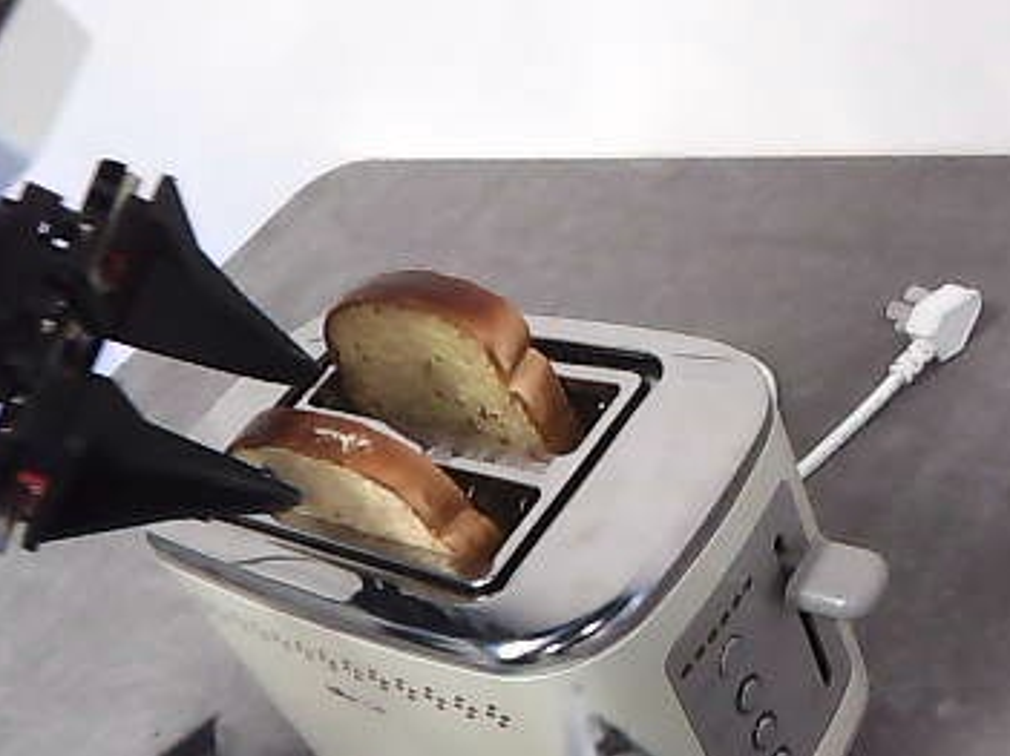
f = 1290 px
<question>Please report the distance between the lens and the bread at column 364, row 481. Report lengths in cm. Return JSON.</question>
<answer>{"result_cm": 43.0}</answer>
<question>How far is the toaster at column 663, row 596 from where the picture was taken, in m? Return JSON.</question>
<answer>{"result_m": 0.395}</answer>
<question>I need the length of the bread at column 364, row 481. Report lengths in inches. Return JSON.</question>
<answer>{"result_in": 3.9}</answer>
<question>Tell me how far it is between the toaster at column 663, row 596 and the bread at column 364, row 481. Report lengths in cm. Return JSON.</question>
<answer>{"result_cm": 10.5}</answer>
